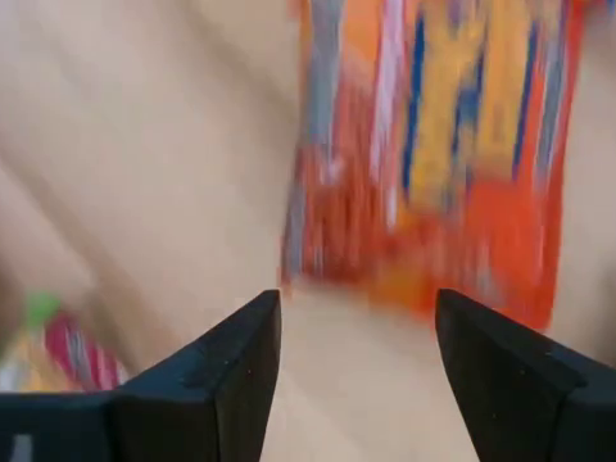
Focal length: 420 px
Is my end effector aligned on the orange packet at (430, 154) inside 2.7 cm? no
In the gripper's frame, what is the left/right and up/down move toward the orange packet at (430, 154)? 2.9 cm right, then 2.9 cm up
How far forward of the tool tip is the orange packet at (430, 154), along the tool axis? 6.0 cm
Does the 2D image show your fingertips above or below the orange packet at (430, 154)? below
